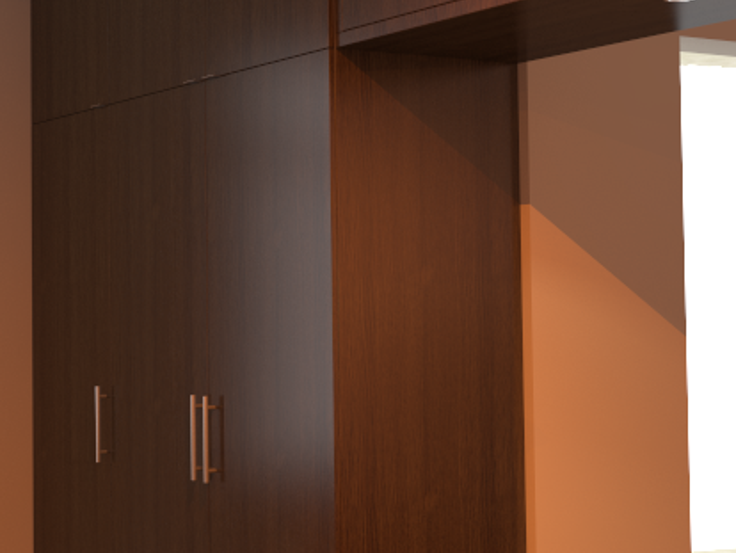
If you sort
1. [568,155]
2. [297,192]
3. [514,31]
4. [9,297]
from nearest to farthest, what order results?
1. [514,31]
2. [297,192]
3. [568,155]
4. [9,297]

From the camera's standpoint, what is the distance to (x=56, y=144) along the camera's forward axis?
5.53 meters

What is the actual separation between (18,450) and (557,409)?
2.14 metres

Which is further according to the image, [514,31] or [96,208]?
[96,208]

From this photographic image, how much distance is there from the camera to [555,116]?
4.56m

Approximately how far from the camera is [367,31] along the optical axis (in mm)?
4046

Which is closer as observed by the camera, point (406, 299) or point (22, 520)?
point (406, 299)

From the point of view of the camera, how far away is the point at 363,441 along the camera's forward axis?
4189 millimetres

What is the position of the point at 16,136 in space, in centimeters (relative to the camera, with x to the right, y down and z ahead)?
(-129, -52, 569)

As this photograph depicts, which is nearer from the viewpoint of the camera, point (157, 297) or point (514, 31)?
point (514, 31)

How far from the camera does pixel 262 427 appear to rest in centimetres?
442

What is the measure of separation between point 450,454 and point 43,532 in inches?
75.7

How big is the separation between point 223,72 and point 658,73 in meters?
1.29

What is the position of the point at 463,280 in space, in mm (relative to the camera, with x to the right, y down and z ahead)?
(256, 9, 4399)

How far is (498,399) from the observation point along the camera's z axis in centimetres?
446

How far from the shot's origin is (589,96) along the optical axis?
464cm

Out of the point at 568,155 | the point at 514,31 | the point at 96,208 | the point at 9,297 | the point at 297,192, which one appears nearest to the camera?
the point at 514,31

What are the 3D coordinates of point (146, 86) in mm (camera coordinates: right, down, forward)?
(-703, -607, 4976)

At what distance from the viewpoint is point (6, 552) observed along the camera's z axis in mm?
5627

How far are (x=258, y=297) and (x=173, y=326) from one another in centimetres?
51

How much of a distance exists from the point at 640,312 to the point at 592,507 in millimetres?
587

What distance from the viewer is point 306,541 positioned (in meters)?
4.24

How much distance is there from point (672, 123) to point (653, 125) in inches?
3.2
